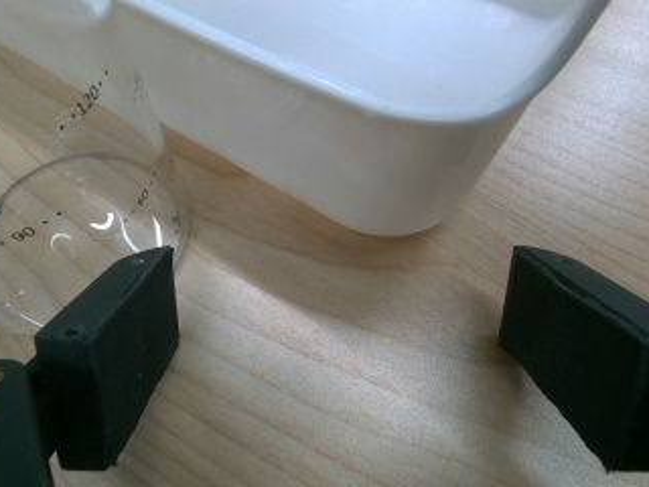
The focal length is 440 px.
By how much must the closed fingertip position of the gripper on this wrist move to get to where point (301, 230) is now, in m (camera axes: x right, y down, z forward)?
(-0.010, -0.010, 0.004)

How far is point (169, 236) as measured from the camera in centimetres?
11.5

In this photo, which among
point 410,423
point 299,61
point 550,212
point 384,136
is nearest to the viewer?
point 384,136

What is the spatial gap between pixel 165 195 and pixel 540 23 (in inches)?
5.49

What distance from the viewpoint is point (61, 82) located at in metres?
0.142

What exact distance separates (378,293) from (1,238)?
10.0cm

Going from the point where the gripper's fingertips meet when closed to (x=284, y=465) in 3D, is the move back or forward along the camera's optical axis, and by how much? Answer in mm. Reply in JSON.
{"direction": "back", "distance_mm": 23}

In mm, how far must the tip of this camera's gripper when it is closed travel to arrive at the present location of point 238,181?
38

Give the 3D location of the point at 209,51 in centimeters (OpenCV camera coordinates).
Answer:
(-2.0, -3.4, 7.7)

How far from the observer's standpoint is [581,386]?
70 millimetres

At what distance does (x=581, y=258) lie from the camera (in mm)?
115

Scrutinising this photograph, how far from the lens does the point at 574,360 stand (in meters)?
0.071

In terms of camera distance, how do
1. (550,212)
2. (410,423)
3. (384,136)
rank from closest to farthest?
1. (384,136)
2. (410,423)
3. (550,212)

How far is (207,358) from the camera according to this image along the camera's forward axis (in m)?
0.099

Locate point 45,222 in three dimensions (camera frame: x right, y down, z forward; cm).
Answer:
(-7.6, -0.6, 11.6)

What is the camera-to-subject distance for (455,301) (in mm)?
108

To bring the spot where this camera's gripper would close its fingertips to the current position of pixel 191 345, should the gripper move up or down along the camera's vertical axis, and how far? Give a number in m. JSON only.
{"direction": "down", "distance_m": 0.017}

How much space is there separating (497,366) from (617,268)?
0.043 metres

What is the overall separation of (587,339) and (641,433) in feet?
0.044

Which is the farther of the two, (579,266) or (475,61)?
(475,61)

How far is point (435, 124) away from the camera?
2.57 inches

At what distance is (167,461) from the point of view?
0.089 metres

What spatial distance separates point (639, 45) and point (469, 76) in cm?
6.5

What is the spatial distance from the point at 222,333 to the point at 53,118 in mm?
92

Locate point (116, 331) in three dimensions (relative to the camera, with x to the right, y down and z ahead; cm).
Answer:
(-3.1, 1.3, 6.3)

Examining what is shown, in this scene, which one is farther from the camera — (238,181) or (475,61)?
(475,61)

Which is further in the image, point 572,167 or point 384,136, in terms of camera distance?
point 572,167
